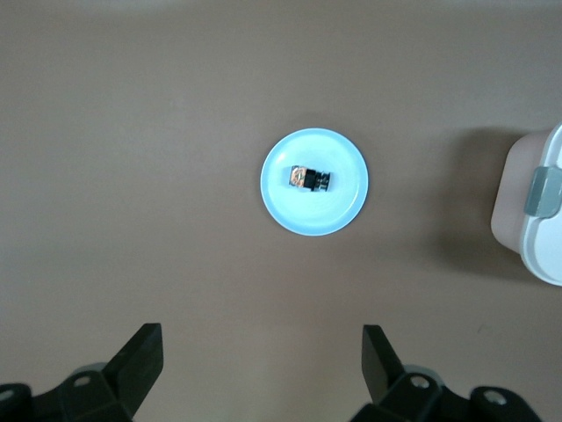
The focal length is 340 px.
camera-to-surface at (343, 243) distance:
0.621 m
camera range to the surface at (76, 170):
0.637 m
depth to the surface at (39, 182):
0.646 m
